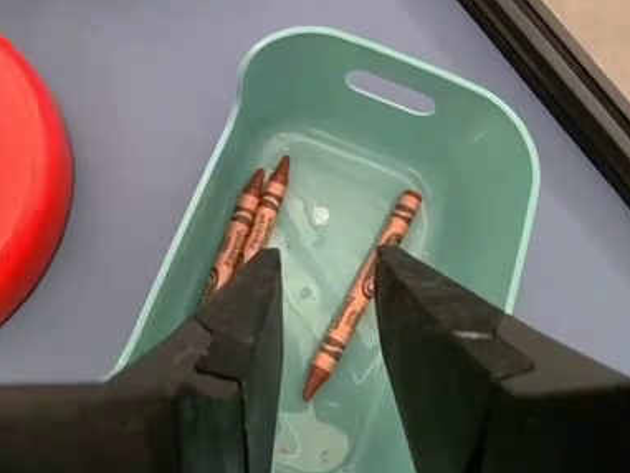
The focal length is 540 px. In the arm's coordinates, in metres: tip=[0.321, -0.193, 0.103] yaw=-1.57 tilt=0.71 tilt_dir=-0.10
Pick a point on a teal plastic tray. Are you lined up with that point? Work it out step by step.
Teal plastic tray: pixel (369, 148)
Going straight down, the gripper lands at: (282, 330)
Gap right in the picture ≈ 0.036 m
Gap up in the picture ≈ 0.074 m
Picture right, in the arm's axes = (cos(yaw), sin(yaw)) = (cos(-1.57), sin(-1.57)) = (0.001, -1.000)
Picture up, in the arm's axes = (-sin(yaw), cos(yaw)) = (1.000, 0.001)
Move = gap right × picture right + gap up × picture up = 0.036 × (0.001, -1.000) + 0.074 × (1.000, 0.001) = (0.074, -0.036) m
Goal = tip + move = (0.321, -0.193) + (0.074, -0.036) = (0.395, -0.229) m
Length of the move = √(0.074² + (-0.036)²) = 0.082 m
Lined up (within 0.02 m)? 0.082 ≥ 0.02, so no
